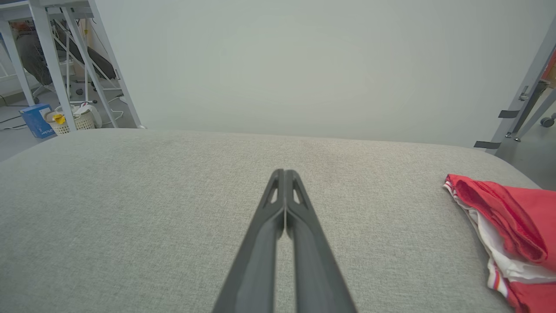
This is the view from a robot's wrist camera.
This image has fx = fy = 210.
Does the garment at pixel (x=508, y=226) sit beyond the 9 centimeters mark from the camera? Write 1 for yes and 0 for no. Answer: 1
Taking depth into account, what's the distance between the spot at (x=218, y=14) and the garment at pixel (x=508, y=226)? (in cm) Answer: It's about 63.0 centimeters.
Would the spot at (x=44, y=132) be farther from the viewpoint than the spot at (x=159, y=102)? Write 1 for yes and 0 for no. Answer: 1
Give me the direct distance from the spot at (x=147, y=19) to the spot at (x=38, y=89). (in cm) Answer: Around 226.5 centimeters, point to point.
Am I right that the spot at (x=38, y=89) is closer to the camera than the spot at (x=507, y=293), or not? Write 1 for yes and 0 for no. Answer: 0
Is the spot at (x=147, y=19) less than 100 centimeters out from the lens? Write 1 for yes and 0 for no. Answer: 1
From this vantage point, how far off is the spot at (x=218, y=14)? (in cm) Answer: It's about 50.3 centimeters away.
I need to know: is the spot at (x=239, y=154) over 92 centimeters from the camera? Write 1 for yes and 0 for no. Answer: 0
